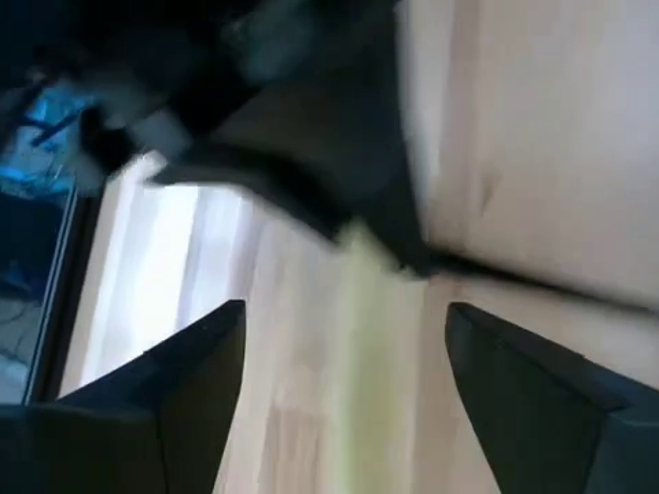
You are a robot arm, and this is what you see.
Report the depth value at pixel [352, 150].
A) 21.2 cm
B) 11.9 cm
B)
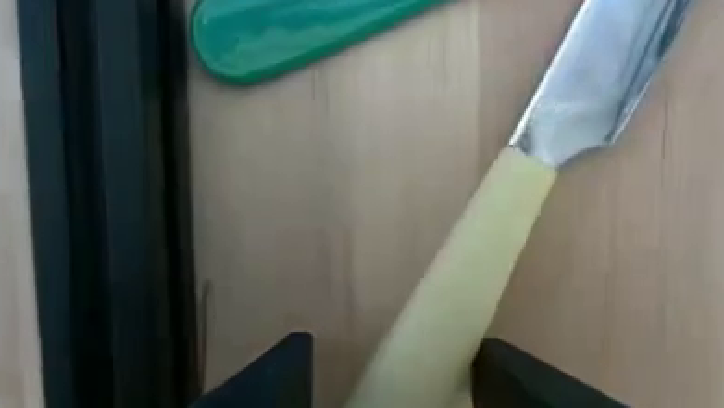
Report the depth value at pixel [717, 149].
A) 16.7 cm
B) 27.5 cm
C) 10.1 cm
C)
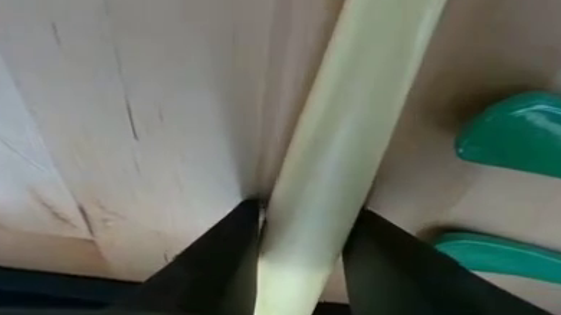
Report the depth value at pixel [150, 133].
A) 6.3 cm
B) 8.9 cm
B)
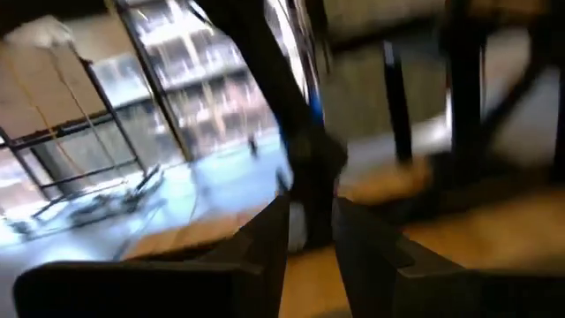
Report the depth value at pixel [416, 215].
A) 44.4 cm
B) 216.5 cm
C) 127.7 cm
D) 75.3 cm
A)
